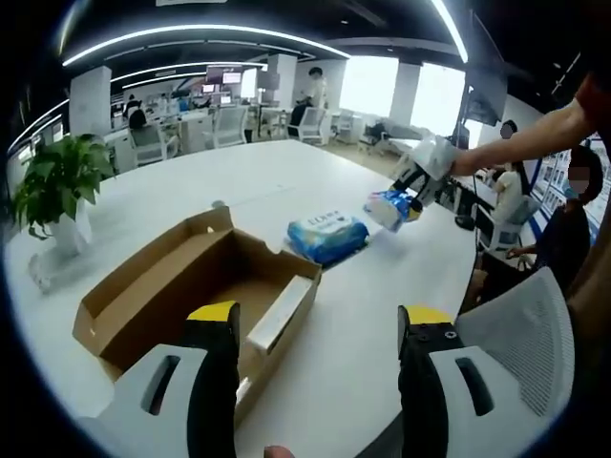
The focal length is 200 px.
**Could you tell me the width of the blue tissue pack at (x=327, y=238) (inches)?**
Approximately 3.8 in.

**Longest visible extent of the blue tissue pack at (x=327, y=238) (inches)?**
Approximately 6.1 in.

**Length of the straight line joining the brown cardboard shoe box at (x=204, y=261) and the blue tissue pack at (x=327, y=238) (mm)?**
Approximately 208 mm.

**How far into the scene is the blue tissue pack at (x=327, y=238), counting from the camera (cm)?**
Approximately 35.6 cm.

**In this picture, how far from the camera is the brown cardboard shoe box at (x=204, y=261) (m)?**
Approximately 0.254 m.

